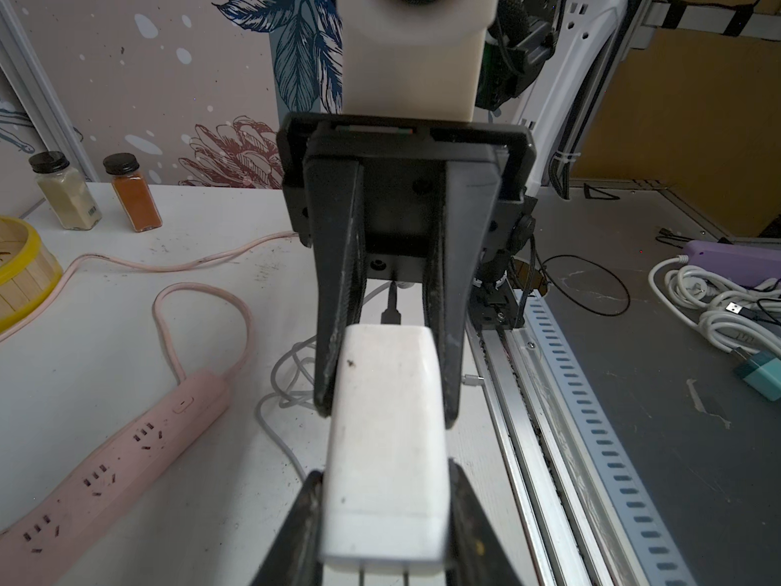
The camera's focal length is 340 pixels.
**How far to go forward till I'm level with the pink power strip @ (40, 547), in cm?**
Close to 8.0cm.

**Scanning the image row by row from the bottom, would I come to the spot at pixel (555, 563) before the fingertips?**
Yes.

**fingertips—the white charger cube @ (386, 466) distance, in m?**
roughly 0.023m

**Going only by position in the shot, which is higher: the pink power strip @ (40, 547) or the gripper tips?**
In the shot, the gripper tips appear higher than the pink power strip @ (40, 547).

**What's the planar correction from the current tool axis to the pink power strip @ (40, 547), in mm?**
It's 248mm to the left and 181mm down.

